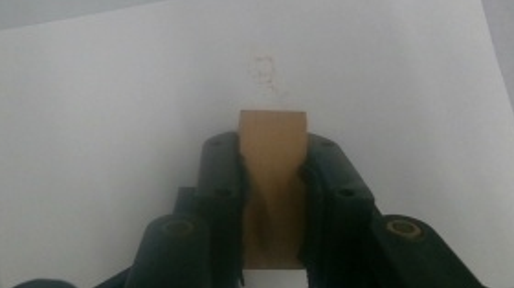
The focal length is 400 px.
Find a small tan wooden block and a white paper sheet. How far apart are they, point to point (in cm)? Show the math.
Small tan wooden block: at (274, 131), depth ≈ 9.1 cm
White paper sheet: at (101, 92), depth ≈ 10.8 cm
Offset across the image ≈ 4.7 cm
Depth offset = 10.8 - 9.1 = 1.7 cm
Total distance = √(offset across the image² + depth offset²) = √(4.7² + 1.7²) = 5.0 cm
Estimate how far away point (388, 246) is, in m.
0.067
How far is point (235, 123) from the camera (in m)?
0.106
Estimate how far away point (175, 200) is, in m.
0.107
